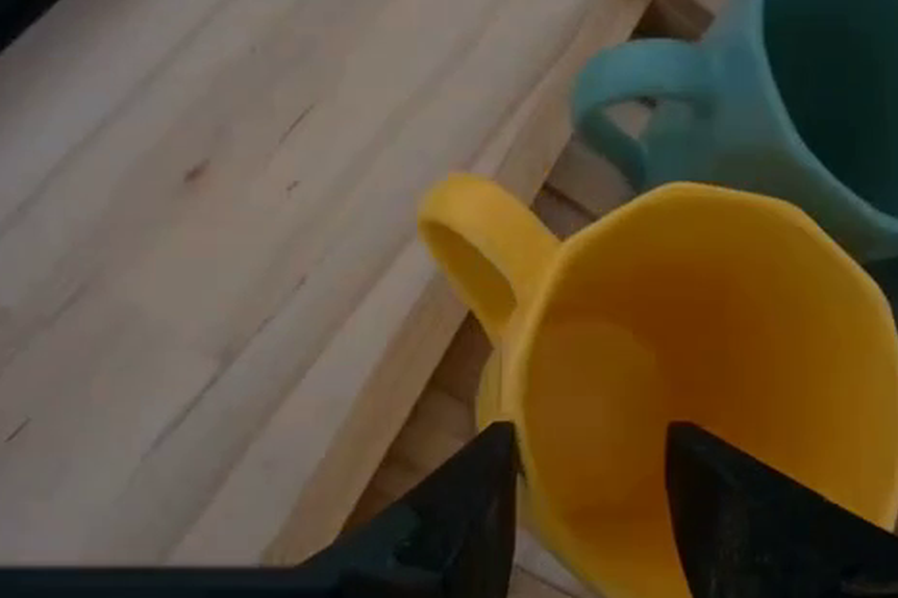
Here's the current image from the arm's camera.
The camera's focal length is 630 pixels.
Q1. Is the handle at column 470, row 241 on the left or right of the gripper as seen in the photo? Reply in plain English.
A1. Relative to the end effector, the handle at column 470, row 241 falls on the left.

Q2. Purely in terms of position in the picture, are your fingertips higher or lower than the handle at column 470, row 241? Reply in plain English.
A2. In the picture, the fingertips appear lower than the handle at column 470, row 241.

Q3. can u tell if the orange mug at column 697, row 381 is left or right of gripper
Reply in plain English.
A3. The orange mug at column 697, row 381 is positioned to the gripper's right.

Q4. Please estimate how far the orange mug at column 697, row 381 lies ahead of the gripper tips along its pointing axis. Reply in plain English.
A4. In the pointing direction, the distance still to close between the jaws and the orange mug at column 697, row 381 is 7.1 cm.

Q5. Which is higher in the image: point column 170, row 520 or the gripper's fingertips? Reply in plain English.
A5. In the image, the gripper's fingertips appear higher than point column 170, row 520.

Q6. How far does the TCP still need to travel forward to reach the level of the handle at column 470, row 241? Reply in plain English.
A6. Projected onto the approach axis, the distance from the fingertips to the handle at column 470, row 241 comes to 3.8 cm.

